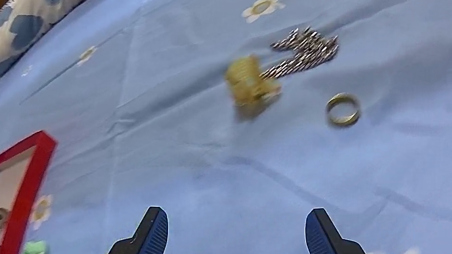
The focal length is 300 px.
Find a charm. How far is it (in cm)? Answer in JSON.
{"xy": [252, 85], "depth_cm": 21.2}
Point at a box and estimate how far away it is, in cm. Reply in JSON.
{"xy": [26, 181], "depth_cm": 27.9}
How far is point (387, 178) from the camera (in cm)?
14.5
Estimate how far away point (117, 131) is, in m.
0.29
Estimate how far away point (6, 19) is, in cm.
76.1
